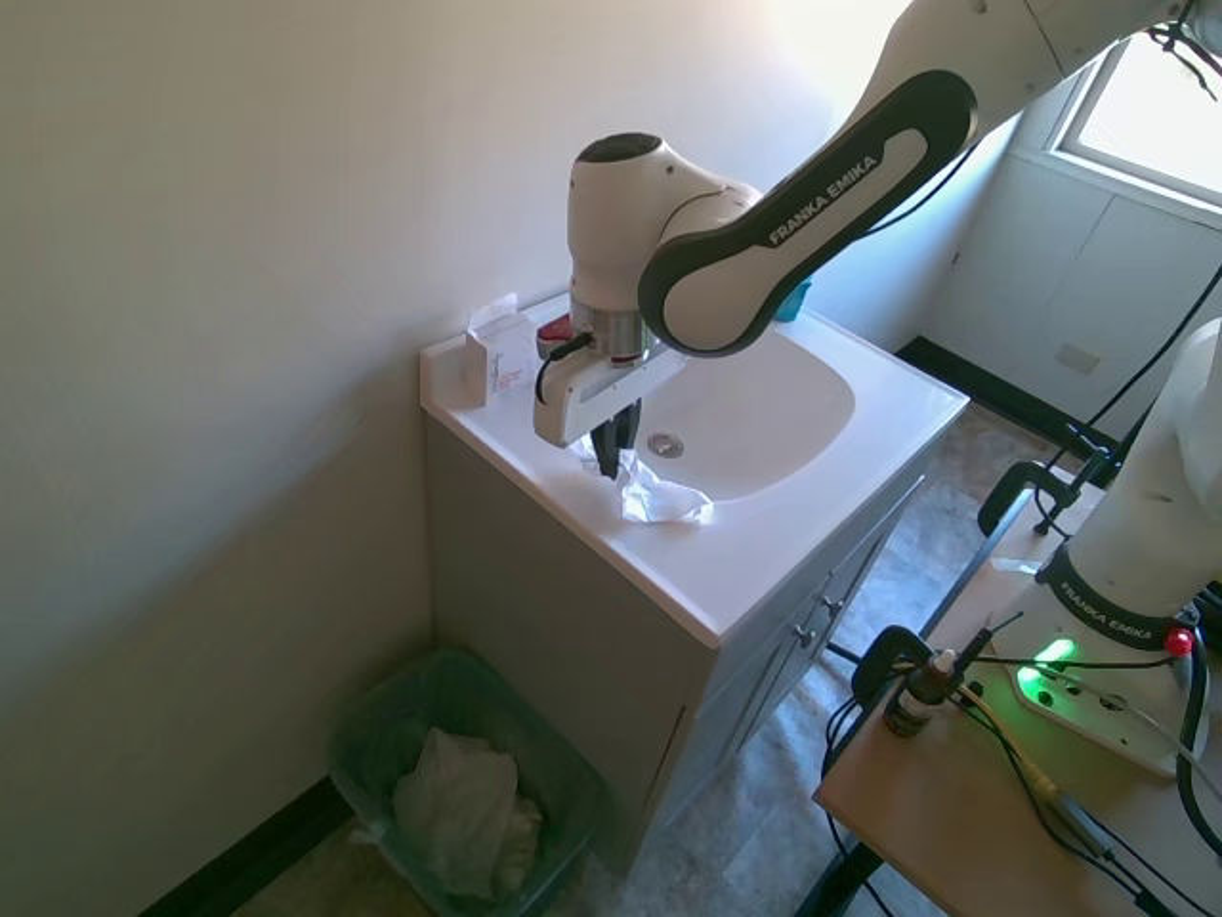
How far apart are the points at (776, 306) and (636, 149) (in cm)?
17.1
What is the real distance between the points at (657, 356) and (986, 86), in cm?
36.7
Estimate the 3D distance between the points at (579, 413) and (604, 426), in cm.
6.1
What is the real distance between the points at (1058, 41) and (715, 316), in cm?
26.5
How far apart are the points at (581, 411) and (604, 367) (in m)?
0.046
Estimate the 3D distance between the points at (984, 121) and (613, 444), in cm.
43.3
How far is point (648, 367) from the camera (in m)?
0.758
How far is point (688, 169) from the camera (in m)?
0.607
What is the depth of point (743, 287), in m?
0.536
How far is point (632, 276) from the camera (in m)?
0.641
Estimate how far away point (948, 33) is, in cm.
47.1
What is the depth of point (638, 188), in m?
0.594
